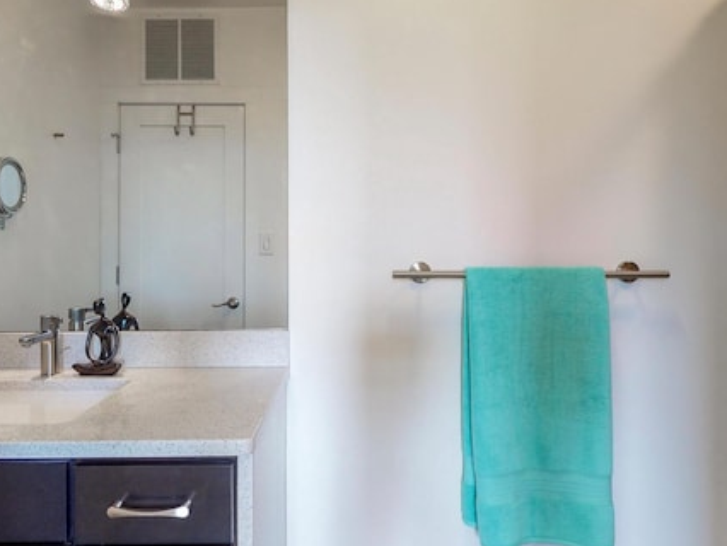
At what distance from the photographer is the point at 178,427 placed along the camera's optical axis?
899mm

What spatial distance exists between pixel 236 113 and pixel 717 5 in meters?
1.34

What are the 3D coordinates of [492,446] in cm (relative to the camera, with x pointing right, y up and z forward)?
(31, -42, 125)

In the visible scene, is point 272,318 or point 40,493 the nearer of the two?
point 40,493

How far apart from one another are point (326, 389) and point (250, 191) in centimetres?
59

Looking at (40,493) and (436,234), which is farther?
(436,234)

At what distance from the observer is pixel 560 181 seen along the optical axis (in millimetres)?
1330

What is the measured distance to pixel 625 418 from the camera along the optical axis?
1391mm

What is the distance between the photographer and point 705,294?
1375mm

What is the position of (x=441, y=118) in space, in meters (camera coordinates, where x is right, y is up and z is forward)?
(0.21, 0.42, 1.31)

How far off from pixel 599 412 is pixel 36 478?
121 centimetres

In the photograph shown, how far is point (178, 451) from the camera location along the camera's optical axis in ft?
2.78

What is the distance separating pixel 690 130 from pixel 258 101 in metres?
1.19

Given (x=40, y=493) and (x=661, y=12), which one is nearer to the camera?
(x=40, y=493)

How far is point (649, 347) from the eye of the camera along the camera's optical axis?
138cm

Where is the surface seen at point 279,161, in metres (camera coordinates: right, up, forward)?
(-0.24, 0.32, 1.35)

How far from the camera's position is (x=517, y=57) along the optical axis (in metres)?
1.30

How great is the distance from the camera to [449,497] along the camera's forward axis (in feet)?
4.57

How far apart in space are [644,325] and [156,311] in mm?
1353

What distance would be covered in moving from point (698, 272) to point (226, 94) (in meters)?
1.40

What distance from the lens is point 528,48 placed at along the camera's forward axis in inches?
51.0
